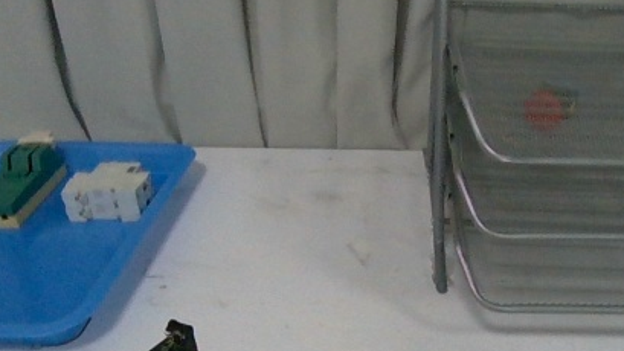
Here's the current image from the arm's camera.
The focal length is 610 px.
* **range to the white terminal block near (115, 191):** 59.1 centimeters
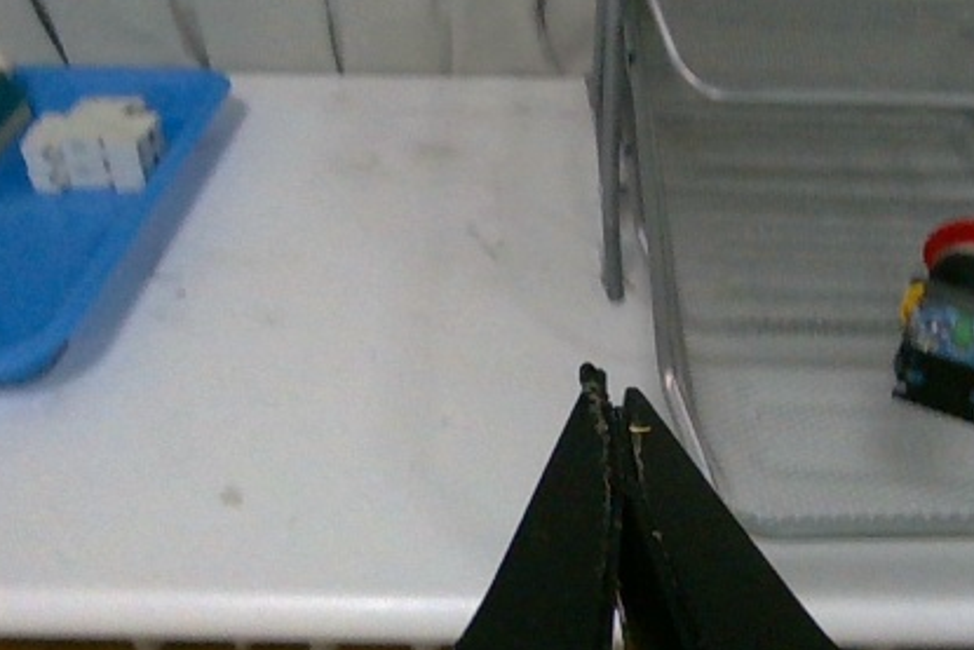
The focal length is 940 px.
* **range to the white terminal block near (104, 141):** 58.2 centimeters
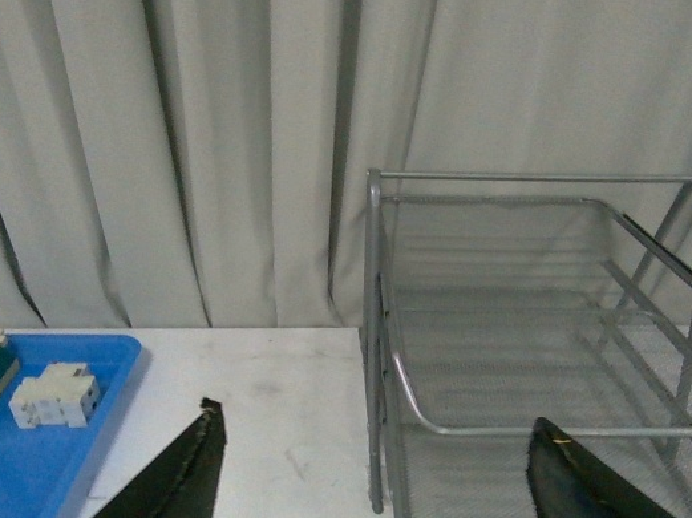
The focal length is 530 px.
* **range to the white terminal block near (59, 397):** 52.9 centimeters
